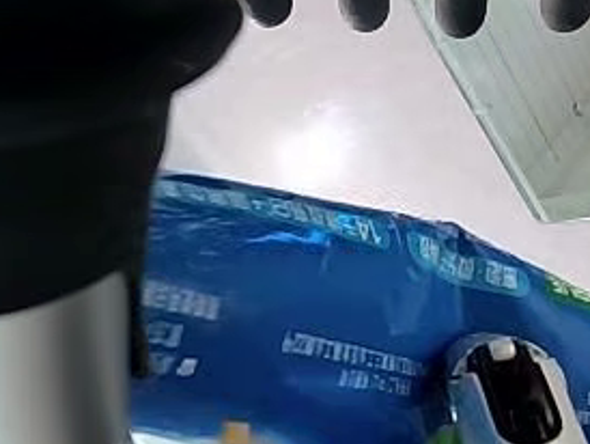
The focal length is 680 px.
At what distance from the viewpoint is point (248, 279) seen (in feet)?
0.38

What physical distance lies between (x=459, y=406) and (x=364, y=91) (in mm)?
752

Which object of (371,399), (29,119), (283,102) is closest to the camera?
(29,119)

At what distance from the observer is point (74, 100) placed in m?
0.06

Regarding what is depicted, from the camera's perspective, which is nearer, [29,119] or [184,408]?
[29,119]

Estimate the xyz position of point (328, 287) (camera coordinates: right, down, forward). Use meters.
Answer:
(0.006, 0.011, 0.114)

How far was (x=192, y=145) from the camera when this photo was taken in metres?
1.10

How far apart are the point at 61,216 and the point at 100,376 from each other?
0.83 inches

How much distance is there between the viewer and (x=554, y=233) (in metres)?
0.80

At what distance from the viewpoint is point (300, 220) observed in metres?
0.12

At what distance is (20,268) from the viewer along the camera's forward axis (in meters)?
0.07

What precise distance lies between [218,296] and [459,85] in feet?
2.27

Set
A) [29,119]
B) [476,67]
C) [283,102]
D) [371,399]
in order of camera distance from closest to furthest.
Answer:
[29,119]
[371,399]
[476,67]
[283,102]

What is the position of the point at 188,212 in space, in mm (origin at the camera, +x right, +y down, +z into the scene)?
(-17, -2, 118)

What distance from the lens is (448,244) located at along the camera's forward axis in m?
0.13

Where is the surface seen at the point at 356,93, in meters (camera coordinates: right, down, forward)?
(0.076, -0.161, 0.837)

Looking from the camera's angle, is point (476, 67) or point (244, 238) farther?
point (476, 67)

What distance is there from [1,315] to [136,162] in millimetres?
20

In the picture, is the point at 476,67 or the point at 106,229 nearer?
the point at 106,229

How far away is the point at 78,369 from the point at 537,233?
79.2 cm

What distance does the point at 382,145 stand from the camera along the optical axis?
33.91 inches

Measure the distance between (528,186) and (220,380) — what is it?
734mm

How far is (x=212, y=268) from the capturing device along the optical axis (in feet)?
0.38
